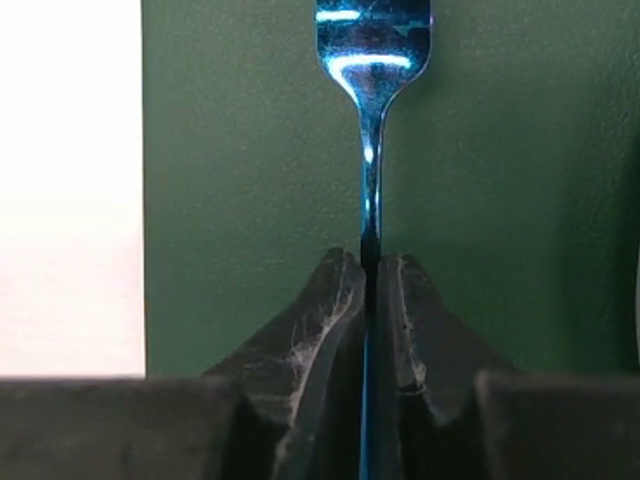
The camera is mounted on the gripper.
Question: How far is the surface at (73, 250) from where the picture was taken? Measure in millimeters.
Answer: 190mm.

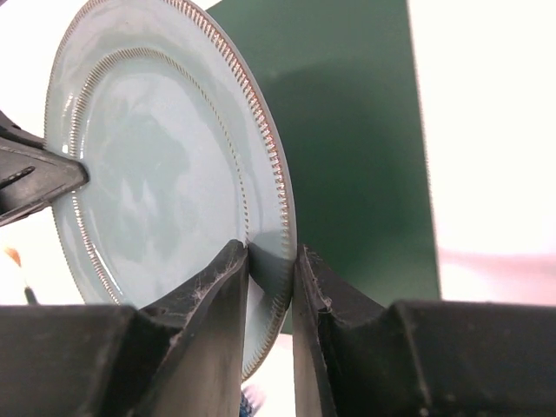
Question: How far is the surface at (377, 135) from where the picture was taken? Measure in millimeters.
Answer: 234mm.

